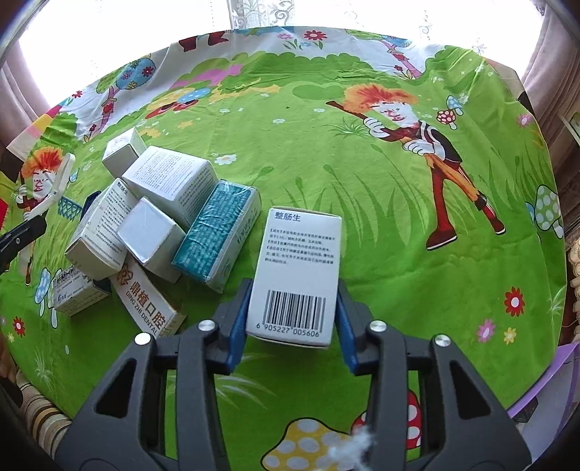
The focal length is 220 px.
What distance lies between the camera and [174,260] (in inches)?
4.64

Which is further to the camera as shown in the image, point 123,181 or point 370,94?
point 370,94

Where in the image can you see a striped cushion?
(40, 417)

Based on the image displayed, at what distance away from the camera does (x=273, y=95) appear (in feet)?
0.843

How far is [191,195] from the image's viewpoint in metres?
0.139

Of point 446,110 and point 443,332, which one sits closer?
point 443,332

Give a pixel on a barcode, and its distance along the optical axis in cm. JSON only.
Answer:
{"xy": [295, 310], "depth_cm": 9.3}

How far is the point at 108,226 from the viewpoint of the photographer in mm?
117

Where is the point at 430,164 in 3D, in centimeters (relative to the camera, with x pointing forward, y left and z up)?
(18.9, -13.8, 6.1)

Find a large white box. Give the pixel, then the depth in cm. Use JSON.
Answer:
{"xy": [170, 181], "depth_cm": 13.7}

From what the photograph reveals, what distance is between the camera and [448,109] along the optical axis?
22.8cm

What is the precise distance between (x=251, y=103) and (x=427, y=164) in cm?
21.6

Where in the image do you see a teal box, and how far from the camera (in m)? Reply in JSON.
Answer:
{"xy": [214, 228], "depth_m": 0.129}

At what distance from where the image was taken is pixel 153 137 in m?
0.231

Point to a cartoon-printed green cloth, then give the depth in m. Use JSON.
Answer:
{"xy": [363, 188], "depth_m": 0.174}

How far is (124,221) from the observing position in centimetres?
12.0

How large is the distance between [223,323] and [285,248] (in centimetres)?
4.6

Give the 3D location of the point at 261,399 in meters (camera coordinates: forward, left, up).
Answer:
(0.104, 0.019, -0.105)

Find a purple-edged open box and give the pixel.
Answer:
(544, 395)

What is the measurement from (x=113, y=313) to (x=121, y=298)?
0.031 m

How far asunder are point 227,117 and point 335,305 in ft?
0.774

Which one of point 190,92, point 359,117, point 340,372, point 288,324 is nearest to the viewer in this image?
point 288,324

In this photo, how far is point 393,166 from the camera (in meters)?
0.187
